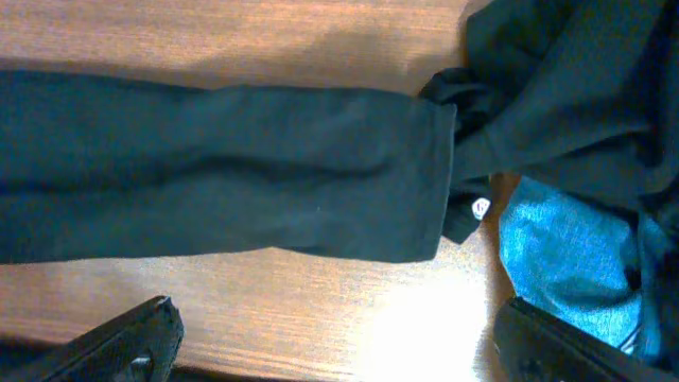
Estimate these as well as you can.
The surface at column 428, row 236 appears at a camera distance of 263mm.
The surface at column 359, row 77 has a depth from the camera of 286mm.
The straight-line distance between the surface at column 471, row 145 and the surface at column 299, row 122 is 122mm.
